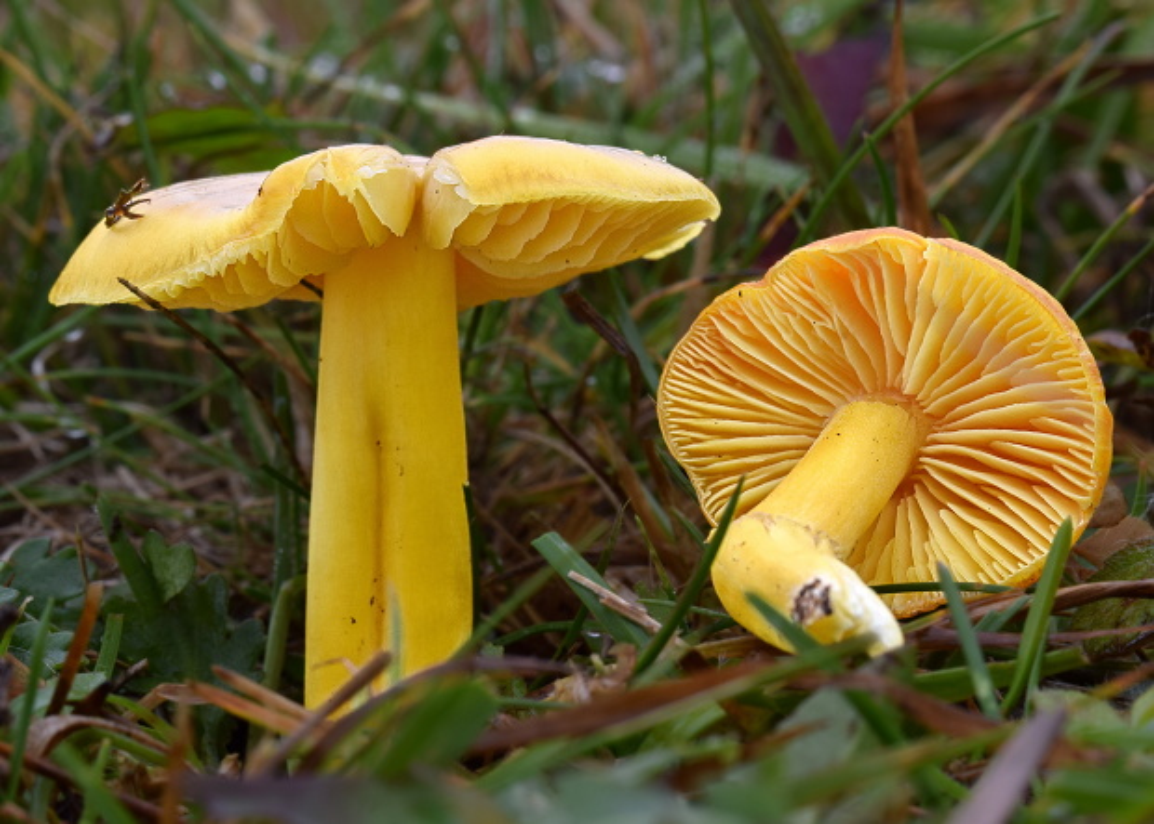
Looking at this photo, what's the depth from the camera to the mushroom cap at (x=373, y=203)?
15.1 centimeters
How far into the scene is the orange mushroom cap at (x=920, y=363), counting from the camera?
16.5 centimeters
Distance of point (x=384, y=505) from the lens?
16.7 centimeters
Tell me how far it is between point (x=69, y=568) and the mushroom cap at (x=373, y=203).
5.1 centimeters
